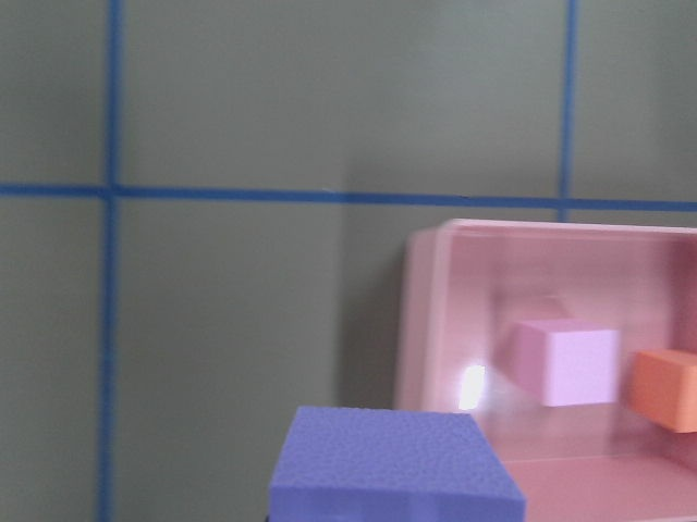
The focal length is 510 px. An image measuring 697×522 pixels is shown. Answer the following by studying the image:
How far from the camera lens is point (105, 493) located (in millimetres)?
420

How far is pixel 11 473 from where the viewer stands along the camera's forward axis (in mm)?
405

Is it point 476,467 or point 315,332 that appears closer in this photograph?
point 476,467

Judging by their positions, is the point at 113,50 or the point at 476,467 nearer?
the point at 476,467

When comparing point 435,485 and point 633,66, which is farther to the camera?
point 633,66

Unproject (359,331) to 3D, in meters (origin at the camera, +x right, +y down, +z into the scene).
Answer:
(0.010, 0.060, 0.444)

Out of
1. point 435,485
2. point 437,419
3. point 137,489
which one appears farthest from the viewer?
point 137,489

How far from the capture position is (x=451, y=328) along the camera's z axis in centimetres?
45.5

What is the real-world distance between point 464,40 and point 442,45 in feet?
0.07

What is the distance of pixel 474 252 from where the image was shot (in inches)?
17.91

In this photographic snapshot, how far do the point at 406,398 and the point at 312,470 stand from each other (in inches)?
12.60

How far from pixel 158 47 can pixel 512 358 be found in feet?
1.32

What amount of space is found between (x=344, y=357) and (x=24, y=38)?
1.163 feet

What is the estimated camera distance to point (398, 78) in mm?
432

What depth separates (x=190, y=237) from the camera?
0.41m

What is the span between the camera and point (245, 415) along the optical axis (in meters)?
0.43

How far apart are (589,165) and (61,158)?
0.45m

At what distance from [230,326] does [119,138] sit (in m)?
0.17

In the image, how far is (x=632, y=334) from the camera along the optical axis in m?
0.47

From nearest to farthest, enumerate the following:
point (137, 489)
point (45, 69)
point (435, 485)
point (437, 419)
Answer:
point (435, 485), point (437, 419), point (45, 69), point (137, 489)

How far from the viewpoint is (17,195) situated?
1.270 feet

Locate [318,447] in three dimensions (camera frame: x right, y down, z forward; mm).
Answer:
(-8, 50, 137)

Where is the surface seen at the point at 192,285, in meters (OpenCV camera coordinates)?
(-0.129, 0.018, 0.416)
